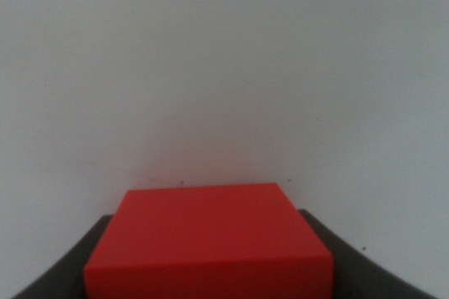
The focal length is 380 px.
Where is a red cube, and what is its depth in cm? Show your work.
Position in the image: (202, 242)
Edges: (99, 241), (320, 241)
Apparent span = 320 - 99 = 221 px
True span ≈ 5.3 cm
Depth = focal length * true span / apparent span = 380 * 5.3 / 221 = 9.1 cm
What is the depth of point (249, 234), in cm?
9.0
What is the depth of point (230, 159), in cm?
12.2
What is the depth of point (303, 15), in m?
0.118
